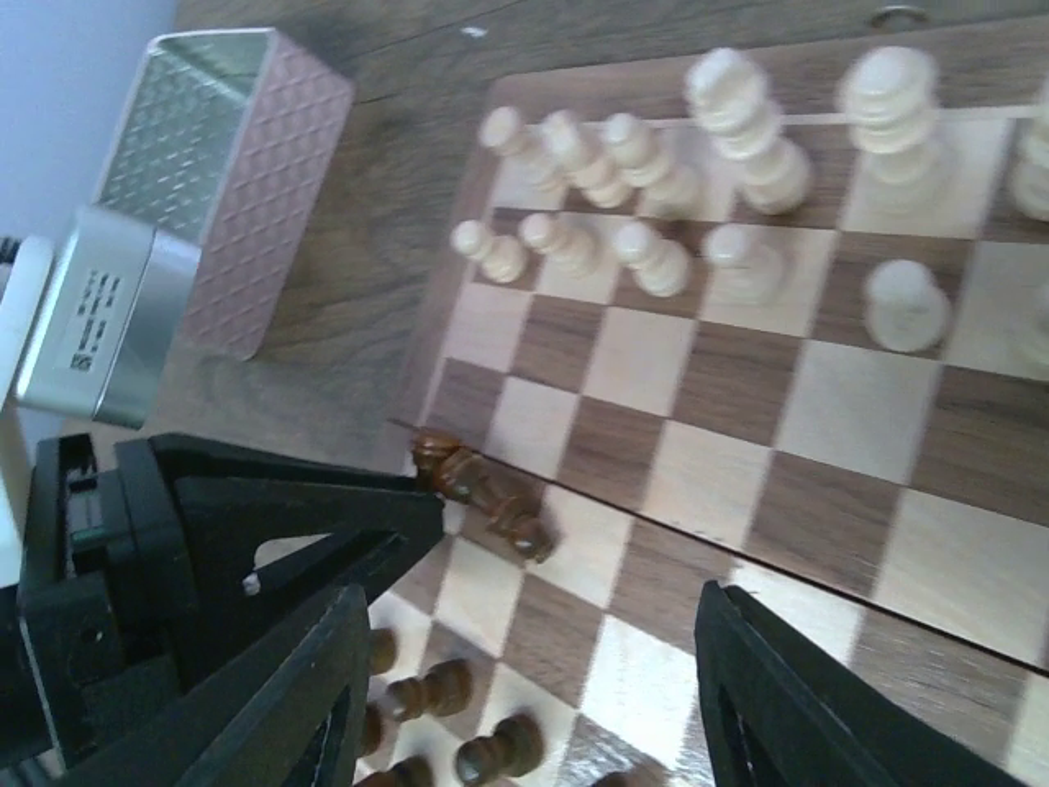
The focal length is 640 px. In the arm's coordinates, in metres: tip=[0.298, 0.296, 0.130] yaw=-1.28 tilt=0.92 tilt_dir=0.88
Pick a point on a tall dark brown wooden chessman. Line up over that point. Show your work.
Tall dark brown wooden chessman: pixel (453, 471)
Spot straight below the gripper: (732, 607)
Error right in the picture ≈ -0.078 m
Error up in the picture ≈ 0.040 m
Picture right, in the arm's axes = (cos(yaw), sin(yaw)) = (cos(-1.28), sin(-1.28)) = (0.287, -0.958)
Picture up, in the arm's axes = (-sin(yaw), cos(yaw)) = (0.958, 0.287)
Move = error right × picture right + error up × picture up = -0.078 × (0.287, -0.958) + 0.040 × (0.958, 0.287) = (0.016, 0.086) m
New position = tip + move = (0.298, 0.296) + (0.016, 0.086) = (0.314, 0.382) m
Length of the move = √(0.016² + 0.086²) = 0.087 m
Lined up already (within 0.02 m)? 0.087 ≥ 0.02, so no
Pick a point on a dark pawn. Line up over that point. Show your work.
Dark pawn: pixel (443, 692)
Spot straight below the gripper: (732, 607)
Error right in the picture ≈ -0.091 m
Error up in the picture ≈ -0.027 m
Picture right, in the arm's axes = (cos(yaw), sin(yaw)) = (cos(-1.28), sin(-1.28)) = (0.287, -0.958)
Picture up, in the arm's axes = (-sin(yaw), cos(yaw)) = (0.958, 0.287)
Move = error right × picture right + error up × picture up = -0.091 × (0.287, -0.958) + (-0.027) × (0.958, 0.287) = (-0.052, 0.079) m
New position = tip + move = (0.298, 0.296) + (-0.052, 0.079) = (0.246, 0.375) m
Length of the move = √((-0.052)² + 0.079²) = 0.095 m
Lined up already (within 0.02 m)? 0.095 ≥ 0.02, so no
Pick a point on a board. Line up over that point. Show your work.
Board: pixel (697, 438)
Spot straight below the gripper: (732, 607)
Error right in the picture ≈ -0.005 m
Error up in the picture ≈ 0.044 m
Picture right, in the arm's axes = (cos(yaw), sin(yaw)) = (cos(-1.28), sin(-1.28)) = (0.287, -0.958)
Picture up, in the arm's axes = (-sin(yaw), cos(yaw)) = (0.958, 0.287)
Move = error right × picture right + error up × picture up = -0.005 × (0.287, -0.958) + 0.044 × (0.958, 0.287) = (0.041, 0.017) m
New position = tip + move = (0.298, 0.296) + (0.041, 0.017) = (0.339, 0.313) m
Length of the move = √(0.041² + 0.017²) = 0.044 m
Lined up already (within 0.02 m)? 0.044 ≥ 0.02, so no
